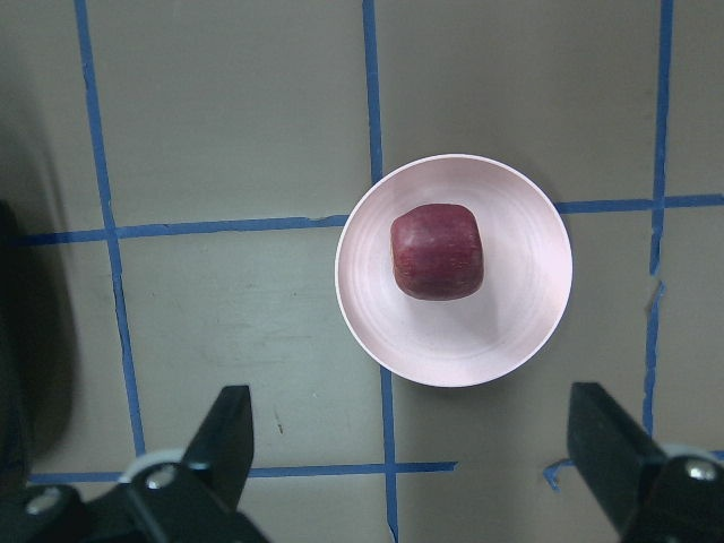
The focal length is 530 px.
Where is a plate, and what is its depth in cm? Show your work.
Location: (471, 339)
Endpoints: (335, 270), (571, 270)
Size in pixels = 571 - 335 = 236 px
Actual size ≈ 19.6 cm
Distance from the camera = focal length · actual size / size in pixels = 530 · 19.6 / 236 = 44.0 cm
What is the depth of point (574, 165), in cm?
44.9
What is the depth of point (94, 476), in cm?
51.4
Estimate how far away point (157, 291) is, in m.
0.48
